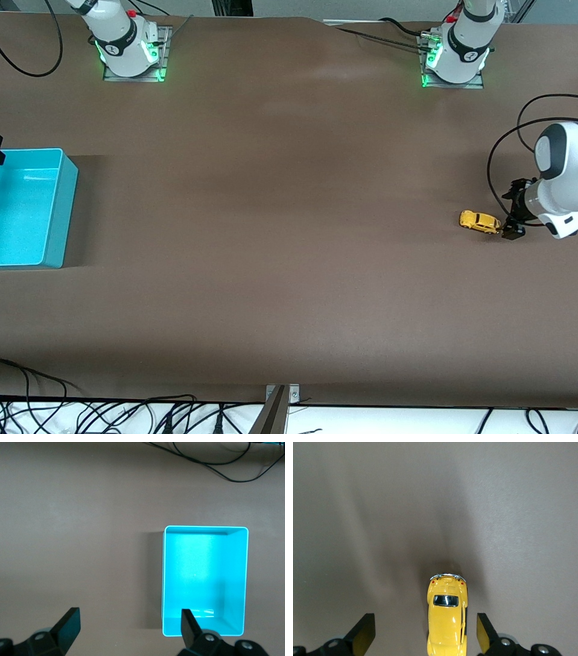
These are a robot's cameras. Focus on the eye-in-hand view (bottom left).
### Is the bin near (x=200, y=575) less than 100 centimetres out from the lens? Answer yes or no.
Yes.

### depth from camera for the spot at (x=9, y=609)
About 58 centimetres.

### Give the depth of the spot at (x=270, y=482) relative to the camera.
About 59 centimetres.

